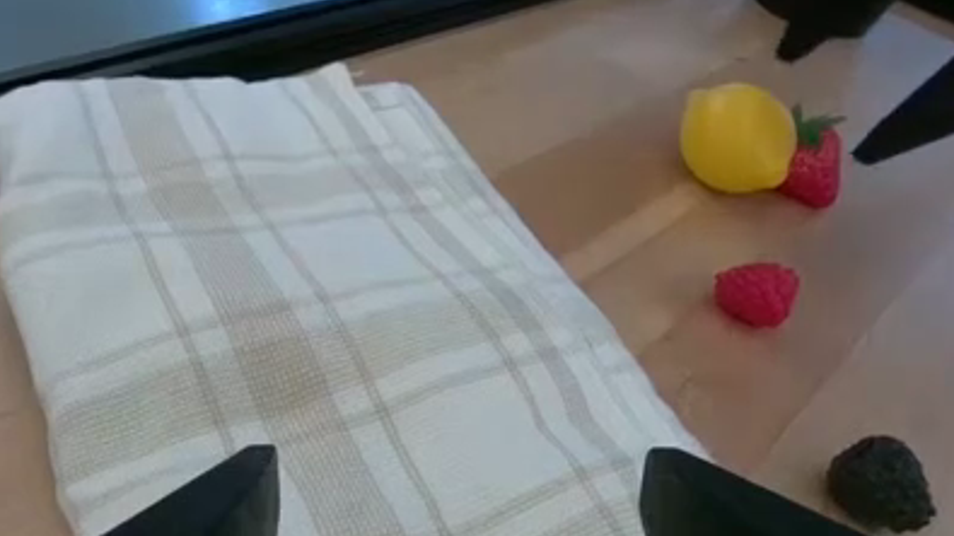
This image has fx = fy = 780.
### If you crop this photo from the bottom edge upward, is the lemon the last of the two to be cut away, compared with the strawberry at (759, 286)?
yes

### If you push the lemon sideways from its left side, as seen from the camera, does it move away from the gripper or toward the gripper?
away from the gripper

